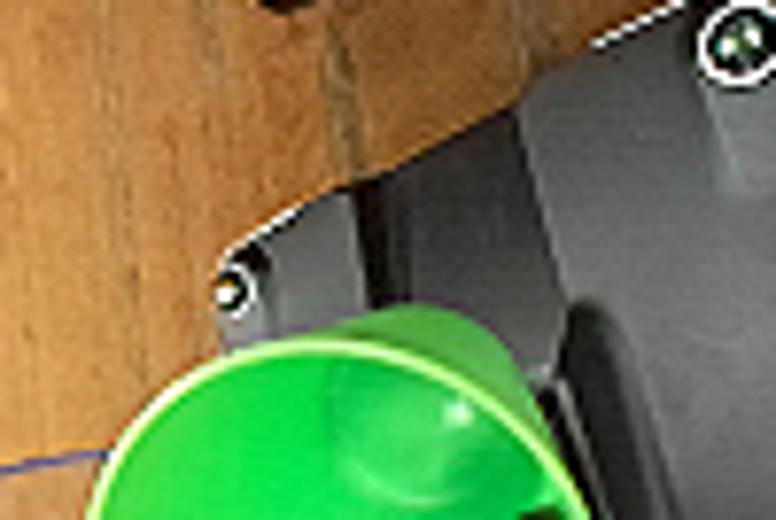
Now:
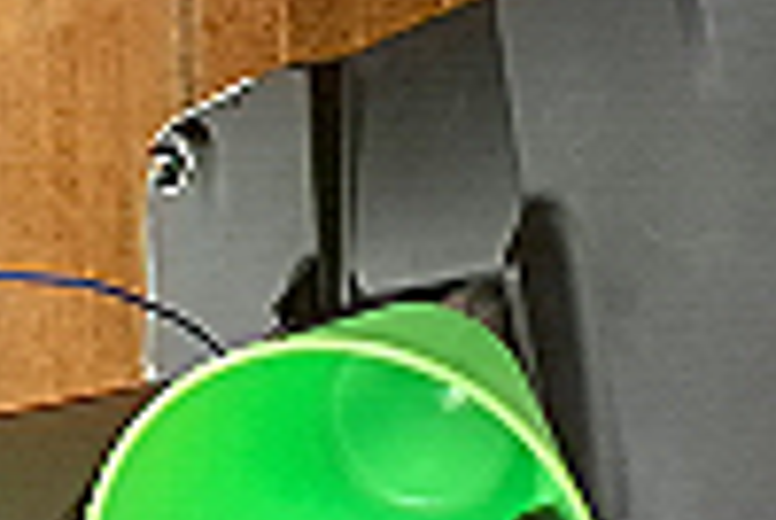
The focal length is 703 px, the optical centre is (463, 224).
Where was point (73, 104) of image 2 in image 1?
[137, 221]
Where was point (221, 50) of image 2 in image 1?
[267, 160]
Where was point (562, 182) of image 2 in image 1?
[602, 289]
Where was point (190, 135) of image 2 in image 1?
[249, 261]
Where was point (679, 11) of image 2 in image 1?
[691, 121]
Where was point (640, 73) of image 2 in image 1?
[662, 182]
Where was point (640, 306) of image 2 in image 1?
[690, 407]
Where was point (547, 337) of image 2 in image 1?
[604, 443]
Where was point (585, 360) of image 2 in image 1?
[645, 464]
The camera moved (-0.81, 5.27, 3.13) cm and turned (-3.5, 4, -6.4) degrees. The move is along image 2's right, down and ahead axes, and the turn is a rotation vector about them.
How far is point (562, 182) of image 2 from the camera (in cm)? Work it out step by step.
In image 1: (602, 289)
Lens distortion: small
With the camera's turn undone = (602, 289) rotated by (3.5, -4, 6.4) degrees = (546, 258)
Disparity in y = 258 - 182 = 76 px
Pixels from centre = 258 - 224 = 34 px
Depth = (focal length * move down - pixels from centre * move ahead) / disparity = (703 * 5.27 - 34 * 3.13) / 76 = (3704.81 - 106.42) / 76 = 3598.39 / 76 = 47.3 cm
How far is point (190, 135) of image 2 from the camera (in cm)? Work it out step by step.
In image 1: (249, 261)
Lens distortion: small
With the camera's turn undone = (249, 261) rotated by (3.5, -4, 6.4) degrees = (194, 191)
Disparity in y = 191 - 135 = 56 px
Pixels from centre = 191 - 224 = -33 px
Depth = (focal length * move down - pixels from centre * move ahead) / disparity = (703 * 5.27 - (-33) * 3.13) / 56 = (3704.81 - (-103.29)) / 56 = 3808.1 / 56 = 68.0 cm
